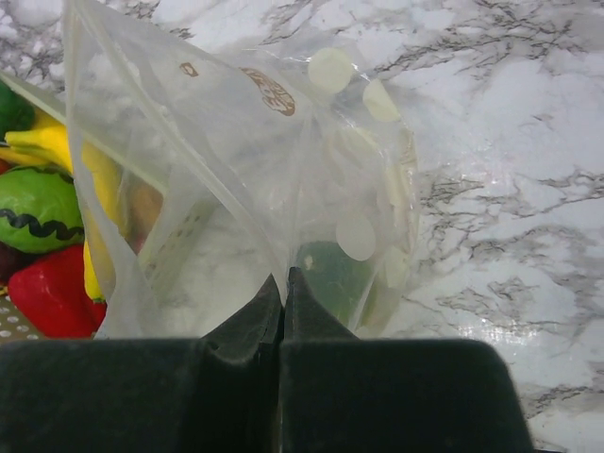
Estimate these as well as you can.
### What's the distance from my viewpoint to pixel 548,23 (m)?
Its depth is about 0.284 metres.

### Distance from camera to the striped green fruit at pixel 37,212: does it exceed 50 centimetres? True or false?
False

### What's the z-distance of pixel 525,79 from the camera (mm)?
That's 288 millimetres.

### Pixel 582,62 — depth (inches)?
The depth is 10.9 inches.

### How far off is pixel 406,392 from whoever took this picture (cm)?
Around 3.1 centimetres.

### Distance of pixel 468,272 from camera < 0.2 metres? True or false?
False

